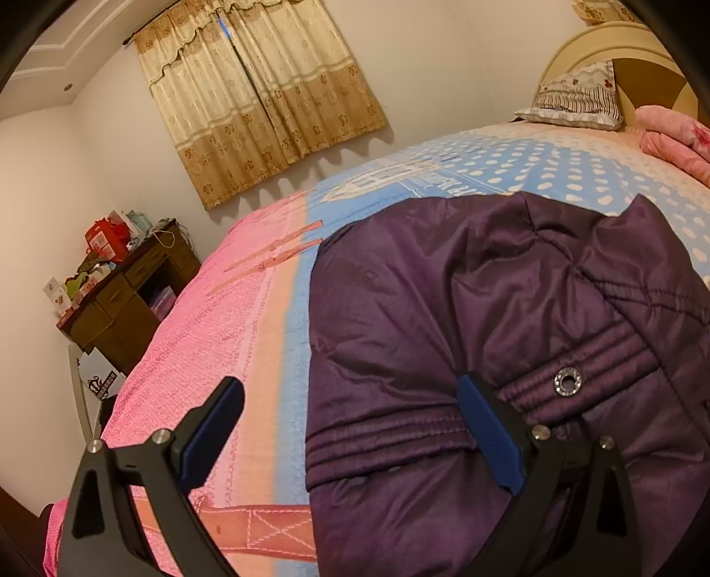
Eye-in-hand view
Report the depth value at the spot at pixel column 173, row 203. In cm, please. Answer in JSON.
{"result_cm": 170.2}
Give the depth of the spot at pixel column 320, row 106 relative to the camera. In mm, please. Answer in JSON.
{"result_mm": 1455}
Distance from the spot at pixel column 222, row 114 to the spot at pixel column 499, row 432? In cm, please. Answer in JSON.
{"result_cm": 209.5}
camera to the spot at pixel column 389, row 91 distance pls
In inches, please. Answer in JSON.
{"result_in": 56.8}
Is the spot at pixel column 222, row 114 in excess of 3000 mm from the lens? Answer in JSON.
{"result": false}
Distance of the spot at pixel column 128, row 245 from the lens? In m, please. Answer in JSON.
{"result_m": 1.464}
